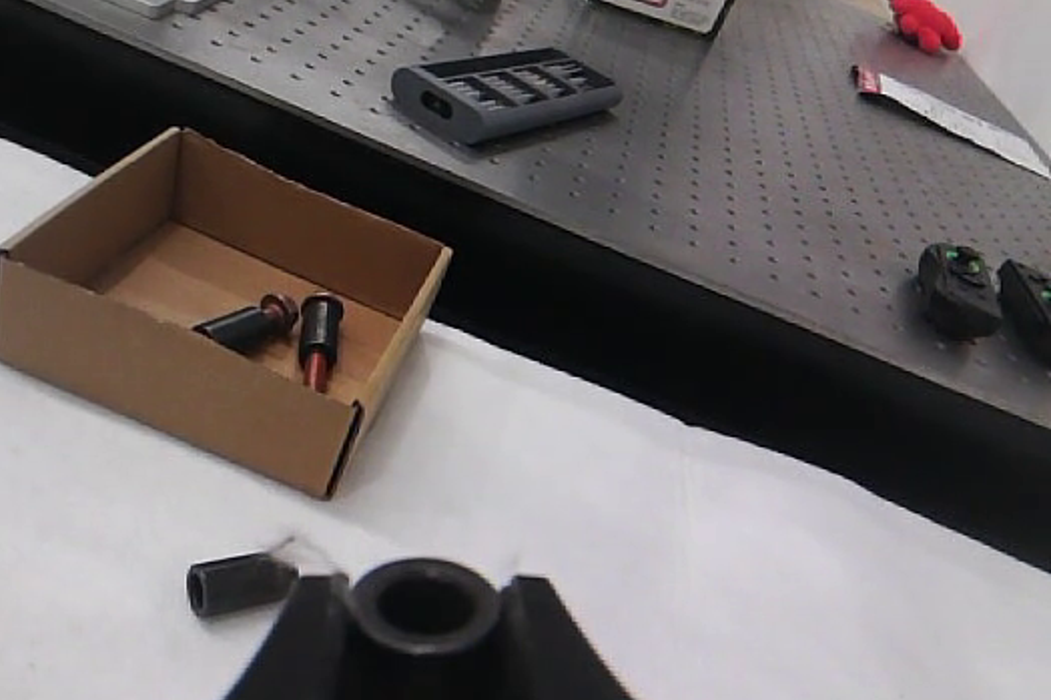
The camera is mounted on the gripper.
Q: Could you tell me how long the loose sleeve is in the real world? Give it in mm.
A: around 38 mm
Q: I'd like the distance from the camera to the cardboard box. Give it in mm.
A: That's 377 mm.
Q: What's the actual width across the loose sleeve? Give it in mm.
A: Best guess: 19 mm.
